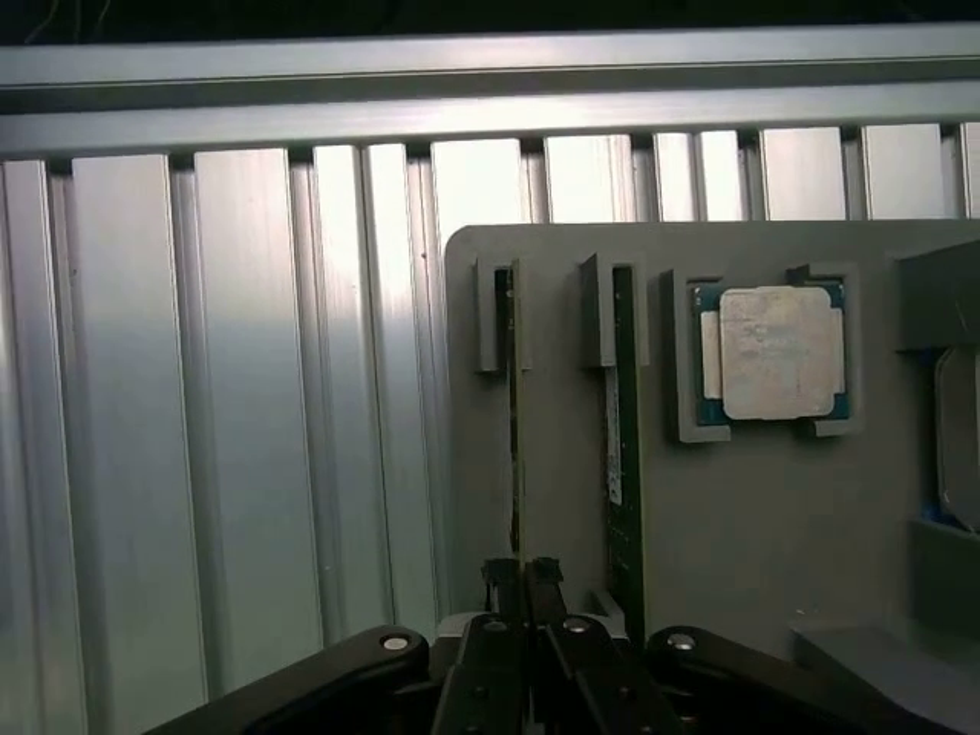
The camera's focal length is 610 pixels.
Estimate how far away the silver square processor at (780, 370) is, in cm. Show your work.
Physical size ≈ 4.3 cm
Opposite edges: (780, 287), (780, 418)
Size in pixels = 418 − 287 = 131 px
Depth = focal length × physical size / size in pixels = 610 × 4.3 / 131 = 20.0 cm
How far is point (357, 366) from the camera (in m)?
0.206
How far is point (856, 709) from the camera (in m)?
0.080
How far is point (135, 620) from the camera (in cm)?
19.8
